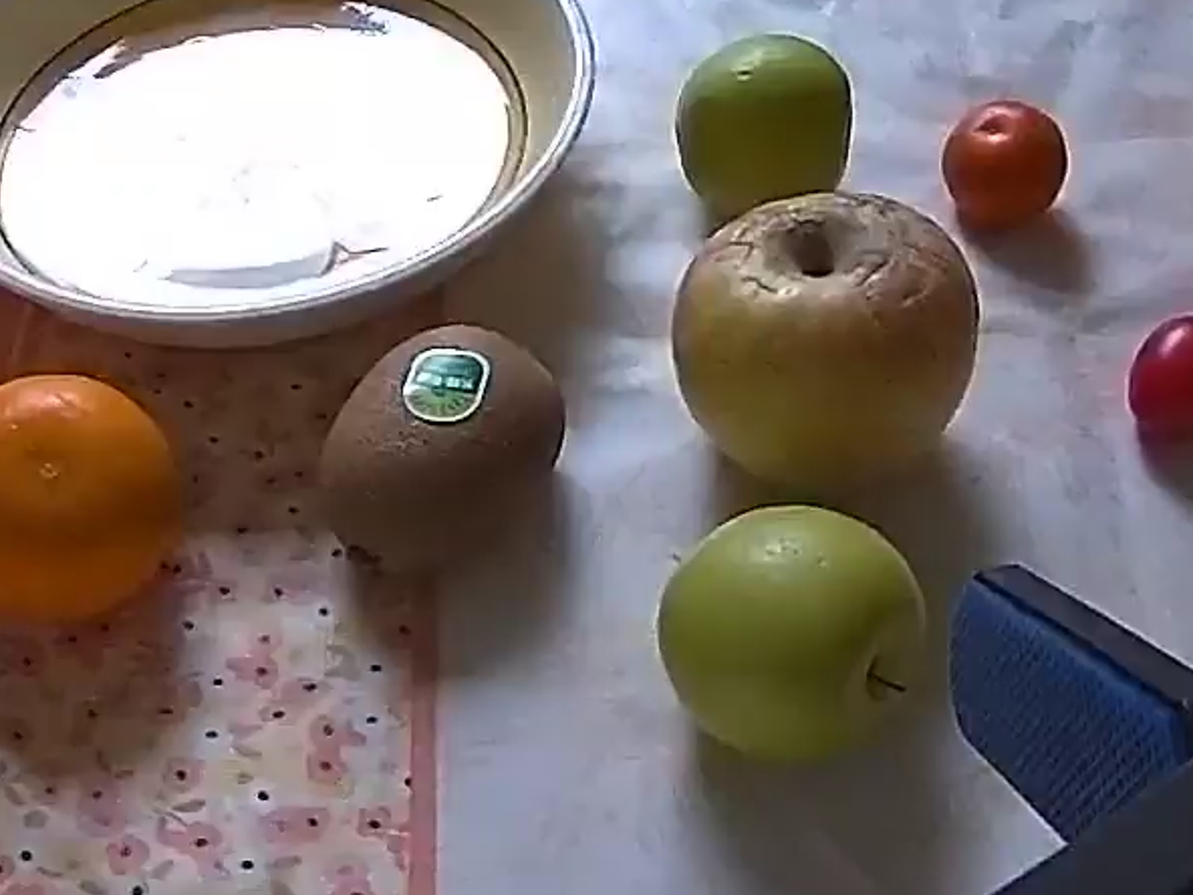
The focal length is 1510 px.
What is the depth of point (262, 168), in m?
0.44
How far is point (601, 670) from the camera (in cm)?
32.7
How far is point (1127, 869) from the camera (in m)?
0.07
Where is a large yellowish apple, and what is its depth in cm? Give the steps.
Position in the image: (825, 321)
Edge pixels: (674, 343), (976, 343)
Apparent size = 976 − 674 = 302 px
Real size ≈ 7.0 cm
Depth = focal length × real size ÷ apparent size = 1510 × 7.0 ÷ 302 = 35.0 cm
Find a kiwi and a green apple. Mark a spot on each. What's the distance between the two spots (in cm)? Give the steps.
Kiwi: at (456, 422), depth ≈ 33.6 cm
Green apple: at (792, 611), depth ≈ 28.5 cm
Gap in the image plane ≈ 7.4 cm
Depth gap = 33.6 − 28.5 = 5.1 cm
Straight-line distance = √(gap in the image plane² + depth gap²) = √(7.4² + 5.1²) = 9.0 cm
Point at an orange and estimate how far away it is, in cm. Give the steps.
Position in the image: (53, 494)
Edge pixels: (56, 375), (56, 623)
Apparent size = 623 − 375 = 248 px
Real size ≈ 5.6 cm
Depth = focal length × real size ÷ apparent size = 1510 × 5.6 ÷ 248 = 34.1 cm
